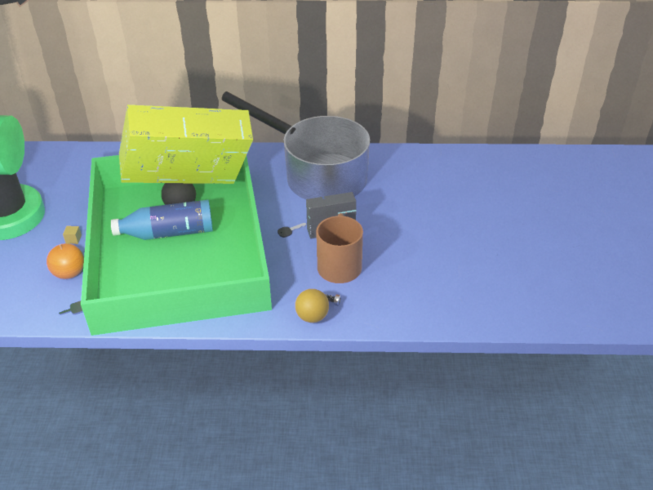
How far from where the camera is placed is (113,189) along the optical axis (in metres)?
1.531

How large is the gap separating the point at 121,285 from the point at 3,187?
29.5 cm

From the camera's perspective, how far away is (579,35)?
5.549ft

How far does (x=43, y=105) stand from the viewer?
184.8 cm

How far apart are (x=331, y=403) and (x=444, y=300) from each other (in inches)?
42.09

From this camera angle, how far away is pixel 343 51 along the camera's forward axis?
5.682 feet

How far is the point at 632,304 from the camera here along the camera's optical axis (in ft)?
4.236

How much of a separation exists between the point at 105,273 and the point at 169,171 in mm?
219

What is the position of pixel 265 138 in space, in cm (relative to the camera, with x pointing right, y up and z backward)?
(-15.2, 26.6, -189.7)

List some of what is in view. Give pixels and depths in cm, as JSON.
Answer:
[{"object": "box", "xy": [328, 209], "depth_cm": 138.3}, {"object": "pot", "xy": [318, 149], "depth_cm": 160.5}]

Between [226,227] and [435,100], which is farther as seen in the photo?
[435,100]

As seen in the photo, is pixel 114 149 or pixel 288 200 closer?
pixel 288 200

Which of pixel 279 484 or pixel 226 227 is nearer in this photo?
pixel 226 227

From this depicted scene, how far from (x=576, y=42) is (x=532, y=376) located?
1082 mm

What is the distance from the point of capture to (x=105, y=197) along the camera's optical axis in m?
1.514

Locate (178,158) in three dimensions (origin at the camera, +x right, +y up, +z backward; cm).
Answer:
(-26.6, 15.4, -136.0)

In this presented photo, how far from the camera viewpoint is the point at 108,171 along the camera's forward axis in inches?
59.40

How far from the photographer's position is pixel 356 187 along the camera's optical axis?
1501 millimetres
